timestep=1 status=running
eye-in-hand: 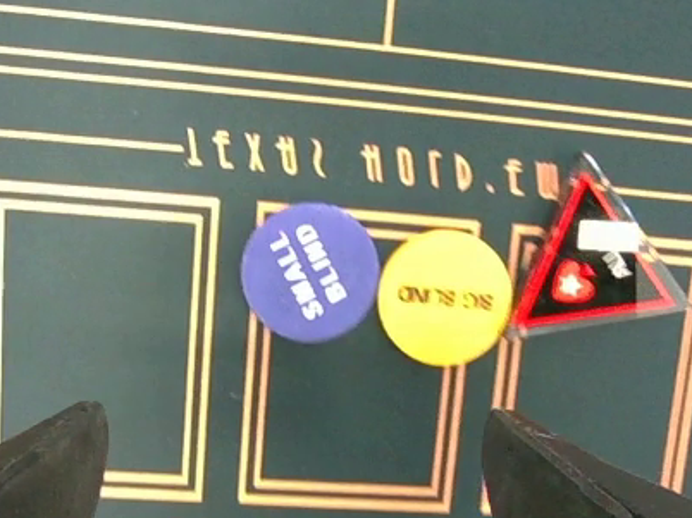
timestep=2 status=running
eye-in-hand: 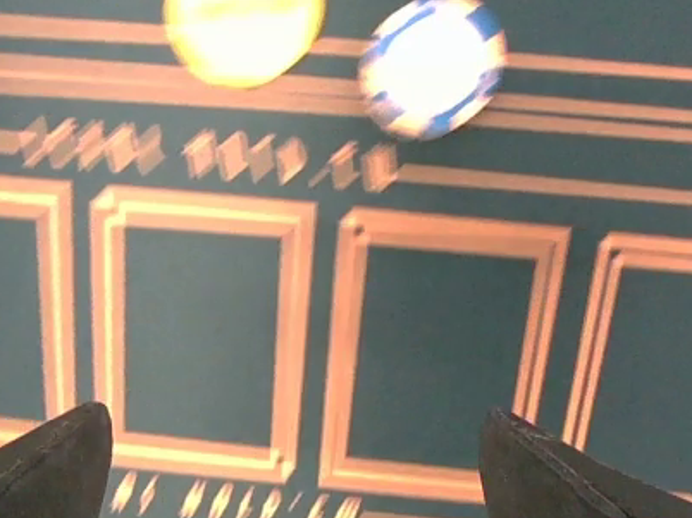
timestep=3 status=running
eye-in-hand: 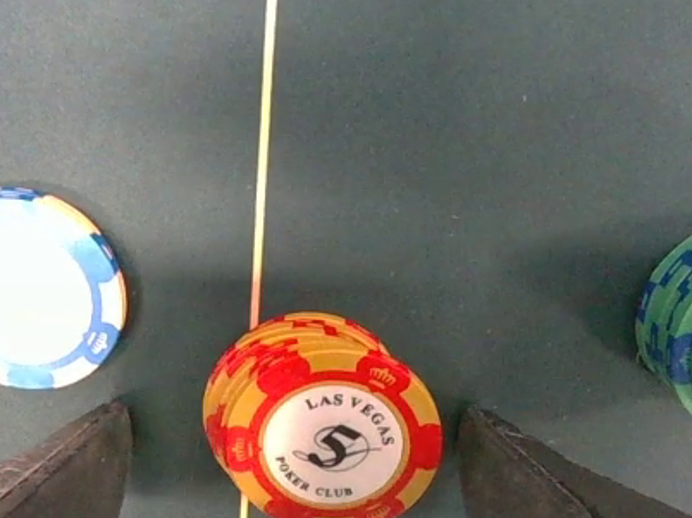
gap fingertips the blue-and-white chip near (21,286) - 62 millimetres
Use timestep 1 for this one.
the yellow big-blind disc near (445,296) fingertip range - 109 millimetres
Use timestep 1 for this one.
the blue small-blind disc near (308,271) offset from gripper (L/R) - right by 3 millimetres
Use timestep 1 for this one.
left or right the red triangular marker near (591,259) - right
